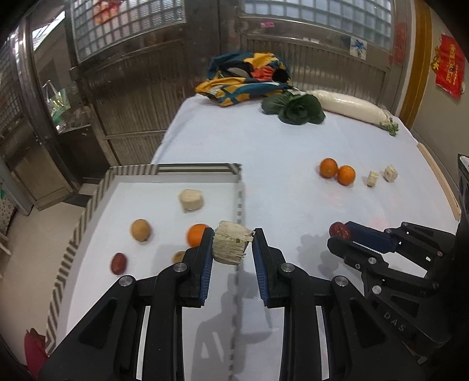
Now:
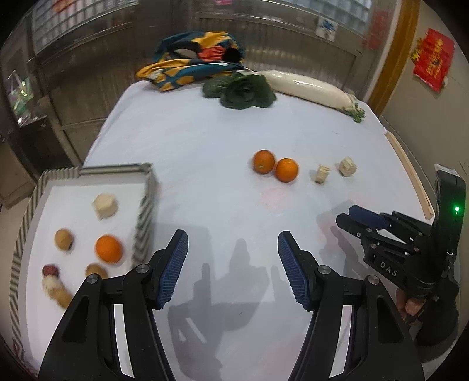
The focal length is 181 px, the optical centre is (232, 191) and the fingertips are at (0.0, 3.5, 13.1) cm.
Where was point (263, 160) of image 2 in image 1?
[329, 166]
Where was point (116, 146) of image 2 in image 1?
[190, 151]
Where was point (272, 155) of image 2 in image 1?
[335, 162]
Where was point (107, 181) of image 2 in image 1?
[190, 178]
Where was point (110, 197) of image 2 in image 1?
[198, 192]
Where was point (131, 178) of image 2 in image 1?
[217, 176]
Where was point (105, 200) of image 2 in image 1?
[193, 194]
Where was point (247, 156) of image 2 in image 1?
[313, 163]
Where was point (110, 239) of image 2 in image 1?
[204, 228]
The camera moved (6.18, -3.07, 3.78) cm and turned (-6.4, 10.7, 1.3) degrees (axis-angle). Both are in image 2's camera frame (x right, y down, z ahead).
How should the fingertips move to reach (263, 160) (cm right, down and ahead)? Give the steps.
Match in image 1: (329, 166)
Lens distortion: too large to triangulate
Estimated depth ≈ 23.7 cm
Right of the camera ≈ 4.2 cm
Down from the camera ≈ -4.2 cm
From the fingertips = (right, down, depth) - fingertips = (4.2, -4.2, 23.7) - (0.0, 3.5, 13.1) = (4.2, -7.7, 10.6) cm
Between the fingers? no
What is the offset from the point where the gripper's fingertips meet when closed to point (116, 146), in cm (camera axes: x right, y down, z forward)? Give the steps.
Match in image 1: (190, 151)
Lens distortion: too large to triangulate
Estimated depth ≈ 26.5 cm
Right of the camera ≈ -20.4 cm
Down from the camera ≈ -7.9 cm
From the fingertips = (right, down, depth) - fingertips = (-20.4, -7.9, 26.5) - (0.0, 3.5, 13.1) = (-20.4, -11.4, 13.4) cm
Between the fingers? no
